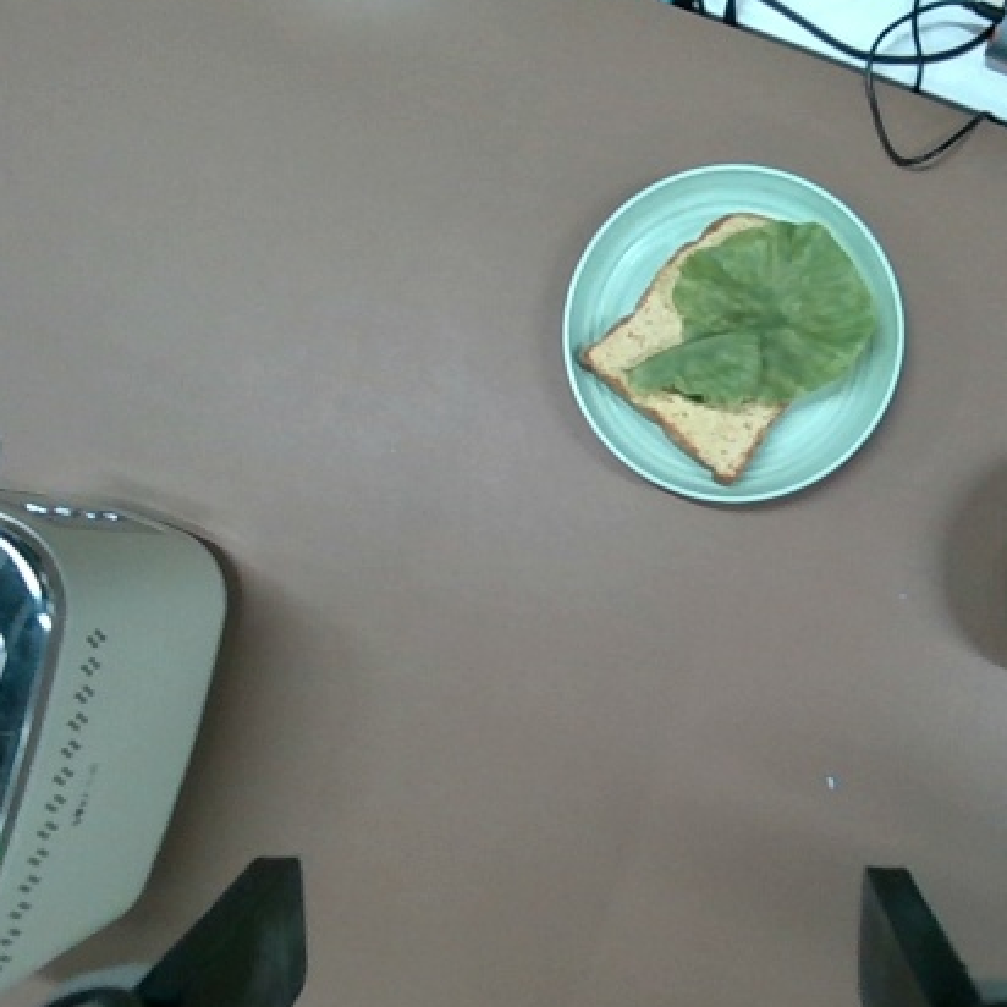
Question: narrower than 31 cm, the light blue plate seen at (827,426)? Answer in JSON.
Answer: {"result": true}

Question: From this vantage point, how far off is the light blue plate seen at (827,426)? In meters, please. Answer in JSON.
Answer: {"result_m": 0.567}

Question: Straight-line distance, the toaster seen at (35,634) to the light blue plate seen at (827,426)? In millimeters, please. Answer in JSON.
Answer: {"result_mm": 422}

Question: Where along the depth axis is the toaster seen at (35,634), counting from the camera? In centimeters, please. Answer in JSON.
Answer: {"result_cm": 40.7}

